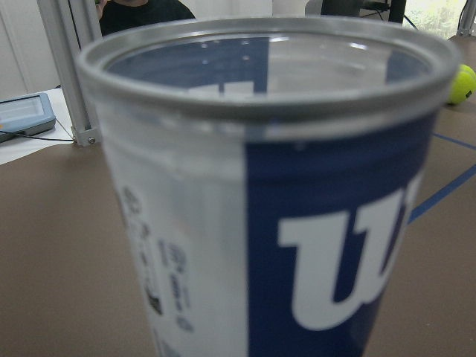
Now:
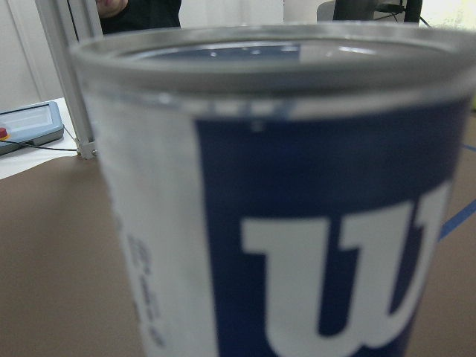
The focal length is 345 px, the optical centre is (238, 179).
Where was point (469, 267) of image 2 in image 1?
[439, 242]
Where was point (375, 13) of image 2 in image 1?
[361, 10]
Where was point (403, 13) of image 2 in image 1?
[388, 11]
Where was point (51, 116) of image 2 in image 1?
[42, 107]
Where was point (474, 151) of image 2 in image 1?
[449, 141]
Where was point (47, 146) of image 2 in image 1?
[40, 136]
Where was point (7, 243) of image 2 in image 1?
[9, 224]
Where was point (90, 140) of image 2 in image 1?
[86, 128]
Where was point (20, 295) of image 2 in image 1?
[24, 270]
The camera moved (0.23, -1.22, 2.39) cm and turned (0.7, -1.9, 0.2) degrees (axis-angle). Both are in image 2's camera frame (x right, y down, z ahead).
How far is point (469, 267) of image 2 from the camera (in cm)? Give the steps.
Same point in image 1: (439, 242)
Lens distortion: small
Corrected for the turn = (439, 242) rotated by (-0.7, 1.9, -0.2) degrees = (455, 247)
Shift in y = 247 - 267 = -20 px
Pixels from centre = 247 - 179 = 68 px
Depth = (focal length * move down - pixels from centre * move ahead) / shift = (345 * (-1.22) - 68 * 2.39) / (-20) = (-420.9 - 162.52) / (-20) = -583.42 / (-20) = 29.2 cm
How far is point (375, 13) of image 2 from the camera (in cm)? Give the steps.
Same point in image 1: (361, 10)
Lens distortion: small
Corrected for the turn = (361, 10) rotated by (-0.7, 1.9, -0.2) degrees = (373, 13)
Shift in x = 373 - 375 = -2 px, too small to triangulate
Depth by eye: about 99.6 cm
